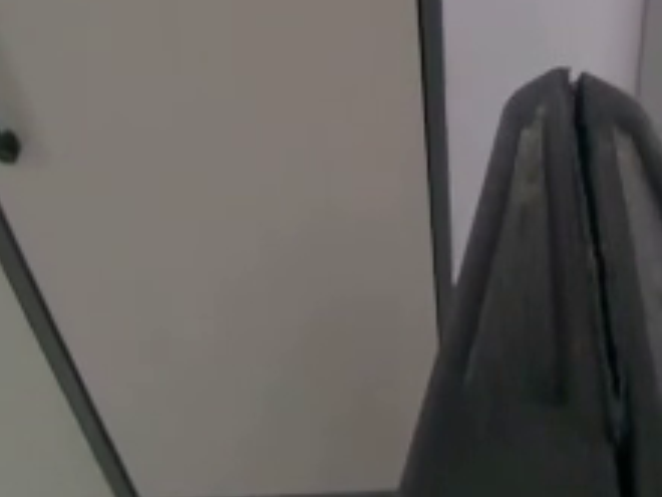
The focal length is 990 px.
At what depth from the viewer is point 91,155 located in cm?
56.0

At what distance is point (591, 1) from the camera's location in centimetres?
77.4

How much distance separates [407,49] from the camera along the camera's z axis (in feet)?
1.644

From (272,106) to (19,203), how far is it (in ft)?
0.527

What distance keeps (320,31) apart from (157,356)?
27.4cm

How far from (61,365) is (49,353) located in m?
0.013

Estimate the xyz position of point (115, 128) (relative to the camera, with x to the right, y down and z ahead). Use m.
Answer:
(-0.113, -0.066, 0.548)

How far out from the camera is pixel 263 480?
772mm

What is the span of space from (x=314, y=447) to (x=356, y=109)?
30.5 centimetres

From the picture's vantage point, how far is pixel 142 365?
682 millimetres

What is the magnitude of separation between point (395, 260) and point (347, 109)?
0.112 meters

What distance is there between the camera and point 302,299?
623 mm

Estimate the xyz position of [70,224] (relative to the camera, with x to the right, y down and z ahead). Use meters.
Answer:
(-0.146, -0.016, 0.596)

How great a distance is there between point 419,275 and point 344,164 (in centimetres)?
9.7

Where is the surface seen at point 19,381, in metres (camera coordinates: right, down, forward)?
(-0.199, 0.084, 0.693)

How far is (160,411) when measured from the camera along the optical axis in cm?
71.8

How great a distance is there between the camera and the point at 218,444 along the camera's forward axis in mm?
740

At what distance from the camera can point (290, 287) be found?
618 millimetres
